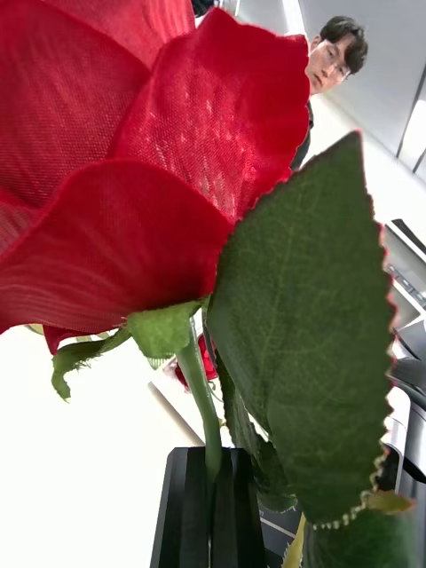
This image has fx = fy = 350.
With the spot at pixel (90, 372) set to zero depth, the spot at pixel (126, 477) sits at -82 millimetres.
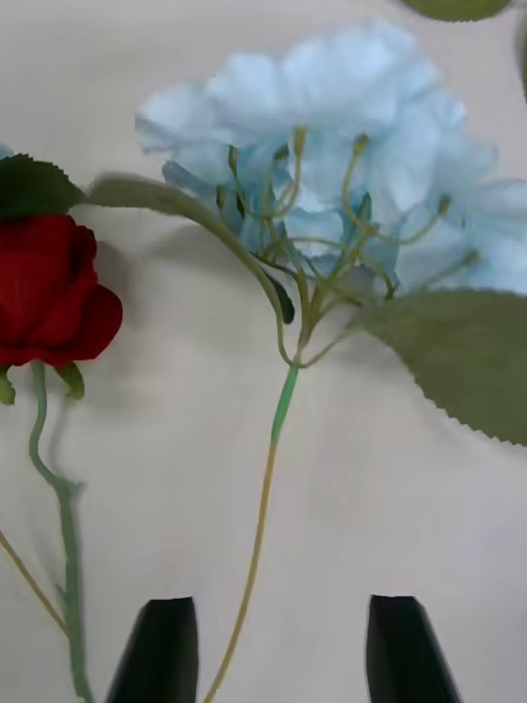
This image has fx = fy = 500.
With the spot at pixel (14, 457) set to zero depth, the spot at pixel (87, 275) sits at -40 millimetres.
